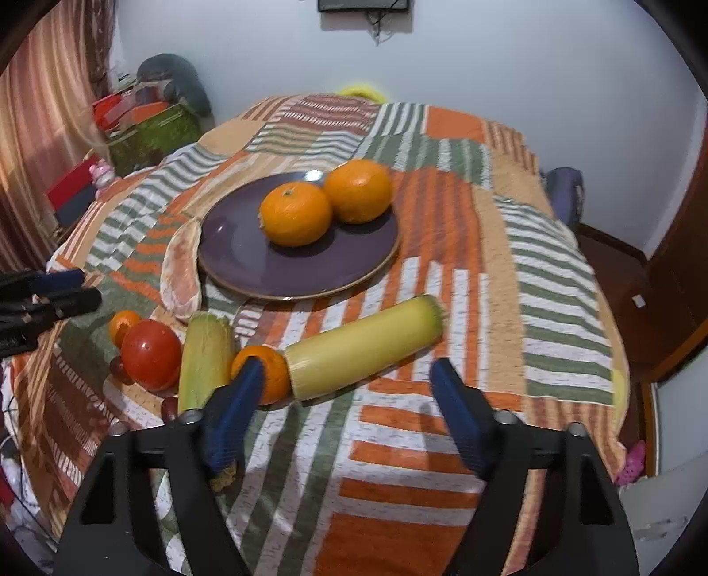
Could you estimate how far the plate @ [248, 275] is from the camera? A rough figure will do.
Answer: 22 cm.
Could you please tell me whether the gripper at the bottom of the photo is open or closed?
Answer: It is open.
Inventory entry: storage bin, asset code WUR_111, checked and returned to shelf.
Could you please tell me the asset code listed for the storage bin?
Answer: WUR_111
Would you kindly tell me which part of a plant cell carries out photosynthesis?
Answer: The chloroplast
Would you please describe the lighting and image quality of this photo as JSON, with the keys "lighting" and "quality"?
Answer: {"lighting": "bright enough to see clearly", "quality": "slightly soft, with smoothed detail"}
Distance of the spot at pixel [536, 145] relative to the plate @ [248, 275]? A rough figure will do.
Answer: 146 cm.
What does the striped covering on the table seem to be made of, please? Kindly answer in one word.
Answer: Fabric
